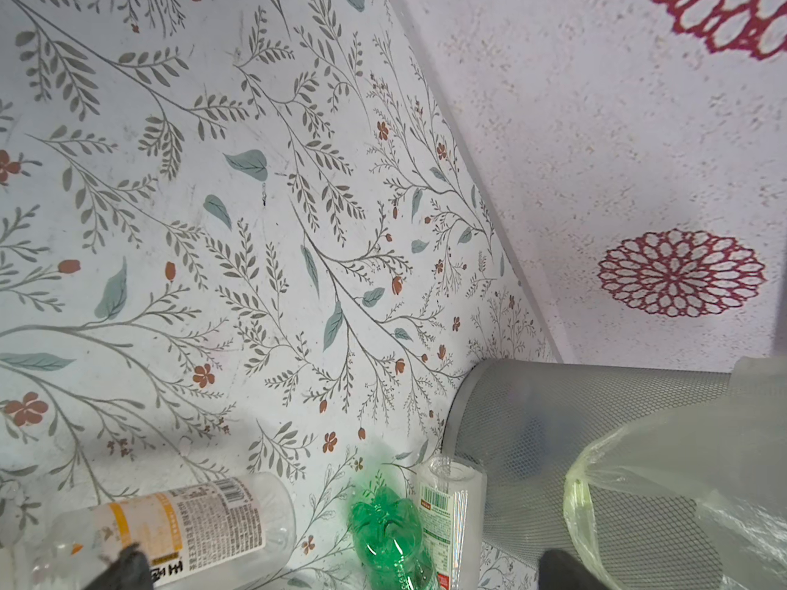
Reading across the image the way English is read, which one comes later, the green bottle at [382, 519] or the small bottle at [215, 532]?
the green bottle

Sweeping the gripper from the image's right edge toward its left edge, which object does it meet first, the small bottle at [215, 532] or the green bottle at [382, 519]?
the green bottle

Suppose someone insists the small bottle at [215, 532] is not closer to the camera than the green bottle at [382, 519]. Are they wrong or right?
wrong

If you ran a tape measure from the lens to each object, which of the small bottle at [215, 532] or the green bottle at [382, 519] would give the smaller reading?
the small bottle

